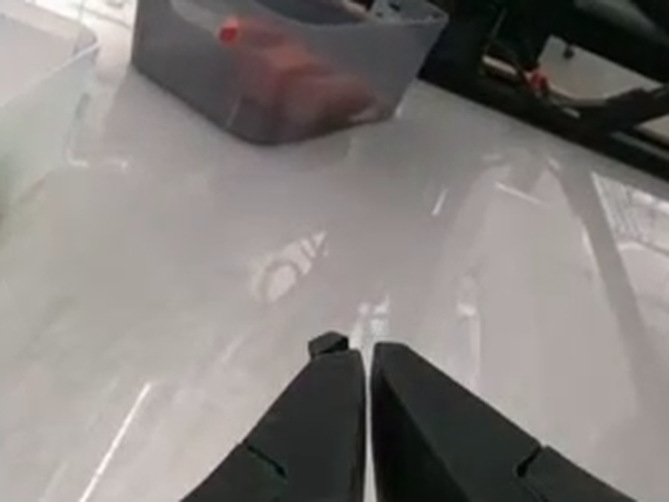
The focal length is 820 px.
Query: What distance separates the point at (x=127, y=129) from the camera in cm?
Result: 36 cm
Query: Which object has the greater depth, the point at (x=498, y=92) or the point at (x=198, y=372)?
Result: The point at (x=498, y=92)
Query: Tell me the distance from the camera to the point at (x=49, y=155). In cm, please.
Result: 32 cm
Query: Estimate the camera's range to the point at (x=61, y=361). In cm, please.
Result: 25 cm
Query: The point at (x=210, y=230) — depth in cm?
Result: 33 cm
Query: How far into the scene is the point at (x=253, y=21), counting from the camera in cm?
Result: 42 cm
